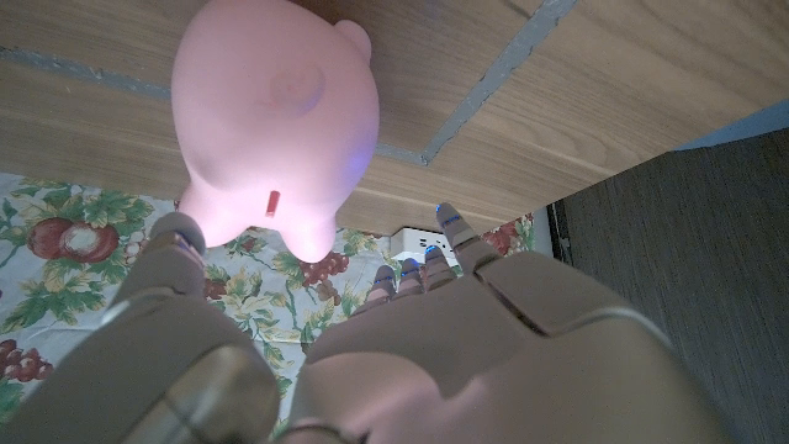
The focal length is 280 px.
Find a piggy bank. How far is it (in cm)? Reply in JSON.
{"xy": [274, 123], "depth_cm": 12.5}
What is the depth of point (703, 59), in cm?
18.9
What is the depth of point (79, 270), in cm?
38.9
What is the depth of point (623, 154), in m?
0.287
